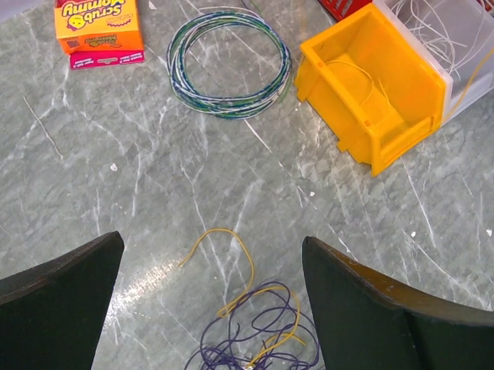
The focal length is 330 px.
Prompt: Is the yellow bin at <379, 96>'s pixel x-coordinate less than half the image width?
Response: No

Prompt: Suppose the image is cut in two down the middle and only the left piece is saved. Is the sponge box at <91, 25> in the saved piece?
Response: Yes

